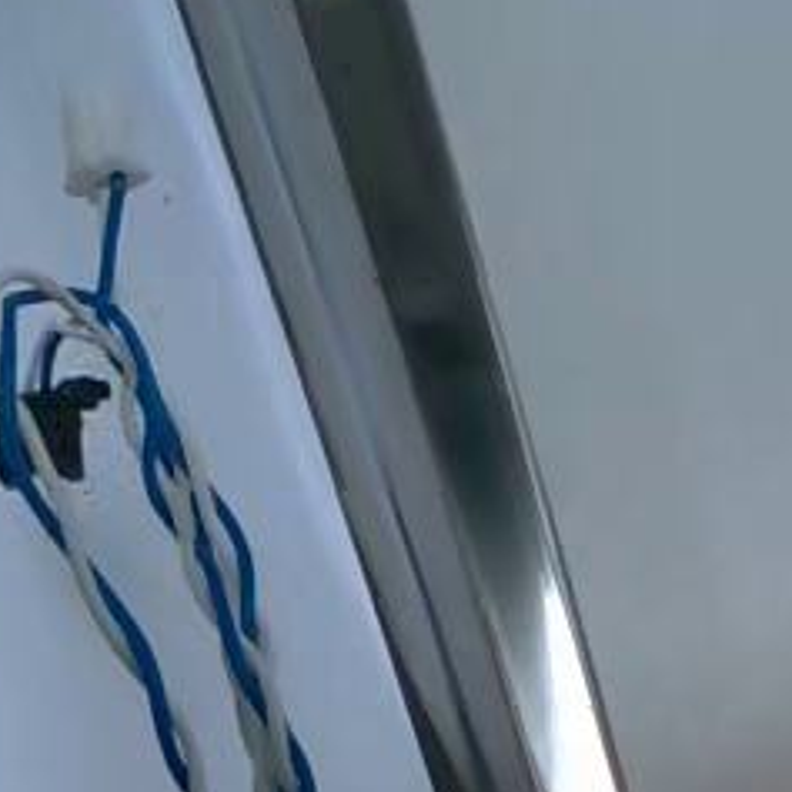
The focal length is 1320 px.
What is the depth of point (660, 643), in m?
0.203
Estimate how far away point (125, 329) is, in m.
0.180
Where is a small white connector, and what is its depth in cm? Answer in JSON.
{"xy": [105, 138], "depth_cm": 17.3}
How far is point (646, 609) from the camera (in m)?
0.201
